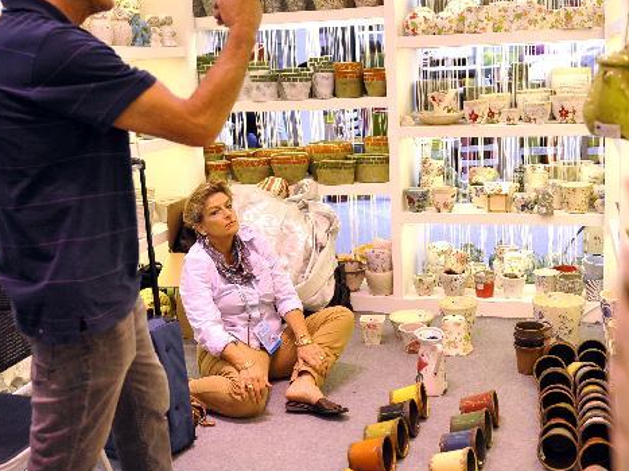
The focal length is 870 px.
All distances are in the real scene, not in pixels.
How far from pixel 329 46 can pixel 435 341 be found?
217 cm

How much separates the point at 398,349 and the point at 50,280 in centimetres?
245

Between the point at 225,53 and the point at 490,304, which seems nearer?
the point at 225,53

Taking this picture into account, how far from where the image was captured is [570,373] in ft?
10.8

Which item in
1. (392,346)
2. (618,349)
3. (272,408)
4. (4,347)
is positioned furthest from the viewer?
(392,346)

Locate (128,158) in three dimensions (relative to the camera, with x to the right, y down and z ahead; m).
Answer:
(-0.42, -0.18, 2.00)

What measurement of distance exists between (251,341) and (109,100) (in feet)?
6.32

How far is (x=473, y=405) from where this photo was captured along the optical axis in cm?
315

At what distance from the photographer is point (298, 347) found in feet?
11.7

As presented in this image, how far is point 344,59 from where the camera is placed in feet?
16.3

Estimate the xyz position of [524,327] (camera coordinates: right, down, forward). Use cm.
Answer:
(90, 39, 368)

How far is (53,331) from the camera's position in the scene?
1902mm

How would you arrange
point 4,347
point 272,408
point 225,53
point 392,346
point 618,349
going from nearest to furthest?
1. point 618,349
2. point 225,53
3. point 4,347
4. point 272,408
5. point 392,346

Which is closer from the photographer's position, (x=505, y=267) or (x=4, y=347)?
(x=4, y=347)

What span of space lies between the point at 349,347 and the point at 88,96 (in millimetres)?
2581

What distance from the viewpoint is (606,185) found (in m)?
4.09

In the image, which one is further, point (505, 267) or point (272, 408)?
point (505, 267)

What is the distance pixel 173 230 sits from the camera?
462 centimetres

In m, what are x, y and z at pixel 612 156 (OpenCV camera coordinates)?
(1.37, -0.36, 3.94)

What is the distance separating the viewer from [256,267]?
3581 mm

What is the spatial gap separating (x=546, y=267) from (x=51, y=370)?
10.5 ft

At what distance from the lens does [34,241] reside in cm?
188

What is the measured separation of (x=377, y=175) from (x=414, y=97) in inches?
19.4
